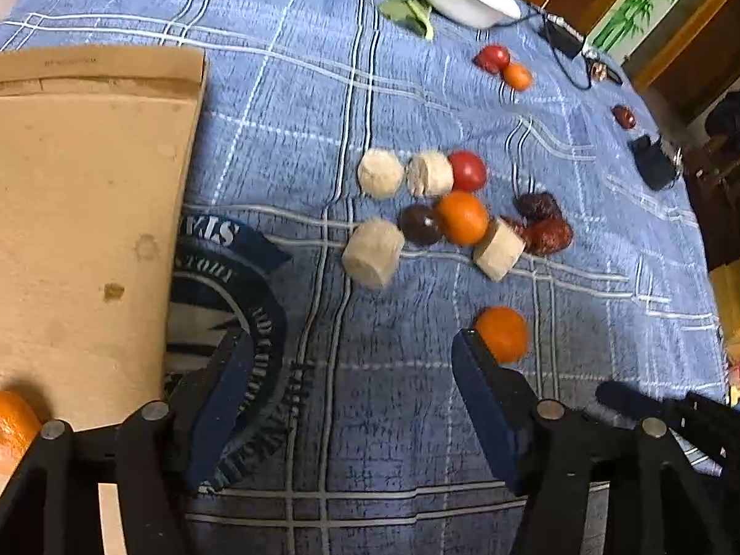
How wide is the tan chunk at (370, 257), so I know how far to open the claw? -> approximately 2.8 cm
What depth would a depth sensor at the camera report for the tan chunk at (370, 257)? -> approximately 18.8 cm
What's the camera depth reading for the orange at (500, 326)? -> approximately 19.5 cm
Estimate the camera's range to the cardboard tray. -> approximately 16.6 cm
